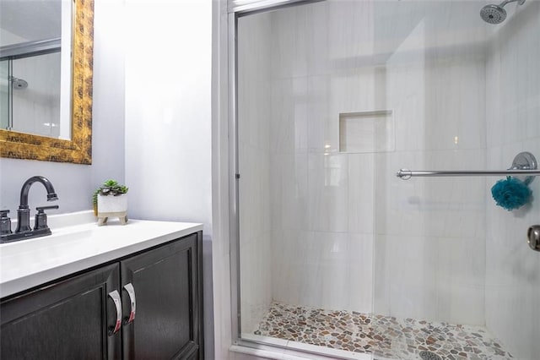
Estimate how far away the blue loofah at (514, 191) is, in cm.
117.9
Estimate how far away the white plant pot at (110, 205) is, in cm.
101.6
